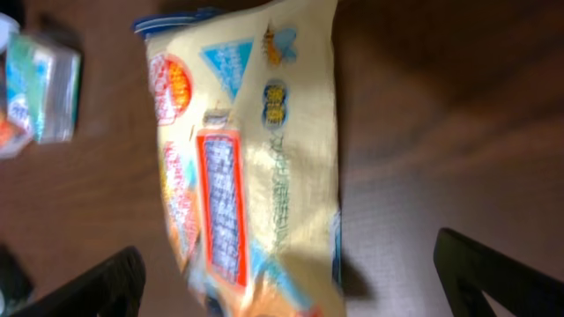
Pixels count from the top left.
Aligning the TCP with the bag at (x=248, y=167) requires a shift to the left.
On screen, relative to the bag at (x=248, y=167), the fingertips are lower.
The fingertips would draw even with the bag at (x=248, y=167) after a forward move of 6 cm.
